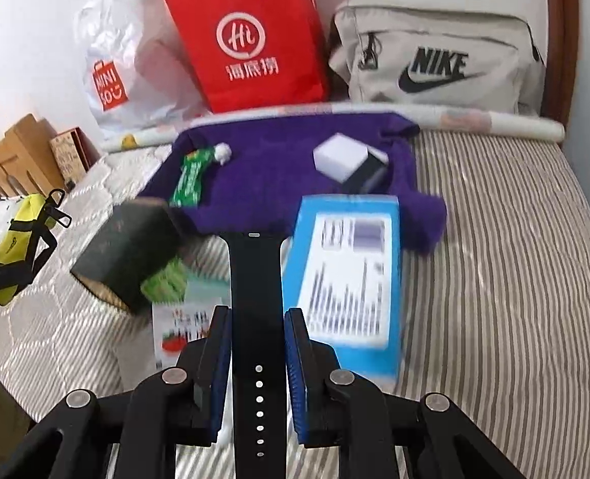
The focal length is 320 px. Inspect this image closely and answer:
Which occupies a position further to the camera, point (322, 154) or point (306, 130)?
point (306, 130)

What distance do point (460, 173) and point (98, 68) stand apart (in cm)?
64.3

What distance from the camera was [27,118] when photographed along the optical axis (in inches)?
27.39

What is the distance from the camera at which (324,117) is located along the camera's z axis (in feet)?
1.418

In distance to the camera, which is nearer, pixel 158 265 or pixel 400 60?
pixel 158 265

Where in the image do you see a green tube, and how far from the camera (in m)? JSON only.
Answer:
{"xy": [195, 175], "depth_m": 0.418}

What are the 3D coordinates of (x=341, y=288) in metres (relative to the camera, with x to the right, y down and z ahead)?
(0.033, 0.034, 0.218)

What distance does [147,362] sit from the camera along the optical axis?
226mm

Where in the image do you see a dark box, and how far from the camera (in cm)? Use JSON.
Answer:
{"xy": [130, 256], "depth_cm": 28.5}

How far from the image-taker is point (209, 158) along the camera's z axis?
1.431 feet

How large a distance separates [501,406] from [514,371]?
0.104 ft

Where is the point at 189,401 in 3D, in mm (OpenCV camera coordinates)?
(-26, 42, 69)

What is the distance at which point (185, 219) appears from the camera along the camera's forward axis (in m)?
0.349

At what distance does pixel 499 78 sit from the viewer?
0.354 m

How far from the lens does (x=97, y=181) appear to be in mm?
528

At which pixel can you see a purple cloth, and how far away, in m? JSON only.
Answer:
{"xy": [287, 175], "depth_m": 0.404}

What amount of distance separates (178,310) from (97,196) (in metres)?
0.372

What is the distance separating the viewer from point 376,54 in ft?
1.342

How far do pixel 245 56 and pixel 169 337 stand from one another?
0.455 m

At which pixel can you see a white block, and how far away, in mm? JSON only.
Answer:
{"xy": [340, 155], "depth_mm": 361}

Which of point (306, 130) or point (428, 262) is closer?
point (428, 262)

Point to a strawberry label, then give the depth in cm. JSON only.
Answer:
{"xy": [177, 332], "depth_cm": 24.6}

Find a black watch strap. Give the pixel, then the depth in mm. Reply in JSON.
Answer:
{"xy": [257, 312], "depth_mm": 116}
